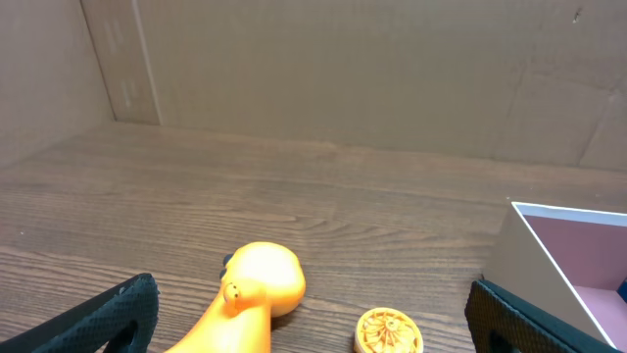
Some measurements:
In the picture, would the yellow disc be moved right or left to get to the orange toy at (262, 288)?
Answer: Left.
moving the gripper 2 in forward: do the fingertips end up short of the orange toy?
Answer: Yes.
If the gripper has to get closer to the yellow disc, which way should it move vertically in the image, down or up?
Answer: Down.
